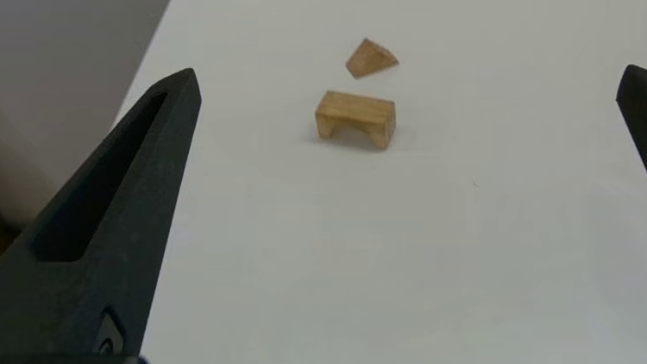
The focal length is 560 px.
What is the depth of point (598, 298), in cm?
35.7
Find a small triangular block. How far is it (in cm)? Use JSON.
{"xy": [370, 59], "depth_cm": 53.4}
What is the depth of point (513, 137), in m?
0.46
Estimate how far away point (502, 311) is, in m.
0.35
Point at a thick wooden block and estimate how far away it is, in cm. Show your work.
Pixel: (347, 110)
Edges: (315, 112), (394, 126)
Size in pixels = √((394 - 315)² + (126 - 112)²) = 80 px
True size ≈ 6.5 cm
Depth = focal length × true size / size in pixels = 560 × 6.5 / 80 = 45.5 cm
